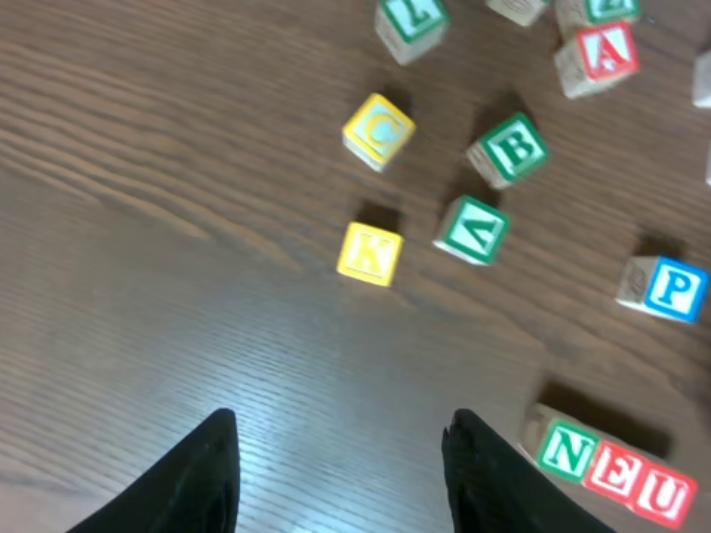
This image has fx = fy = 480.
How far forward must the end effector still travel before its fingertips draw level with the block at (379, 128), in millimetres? 208 millimetres
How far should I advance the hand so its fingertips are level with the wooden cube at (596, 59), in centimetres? 22 centimetres
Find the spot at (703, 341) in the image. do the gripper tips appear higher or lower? lower
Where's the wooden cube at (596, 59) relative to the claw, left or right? right
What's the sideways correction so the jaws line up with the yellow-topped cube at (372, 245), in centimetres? right by 2 centimetres
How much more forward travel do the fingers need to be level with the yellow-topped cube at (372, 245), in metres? 0.18 metres
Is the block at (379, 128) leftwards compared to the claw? no
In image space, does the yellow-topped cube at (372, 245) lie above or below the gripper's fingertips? above
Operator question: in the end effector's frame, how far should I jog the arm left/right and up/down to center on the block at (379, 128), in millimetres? right by 24 millimetres, then up by 23 millimetres
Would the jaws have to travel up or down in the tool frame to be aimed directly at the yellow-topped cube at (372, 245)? down
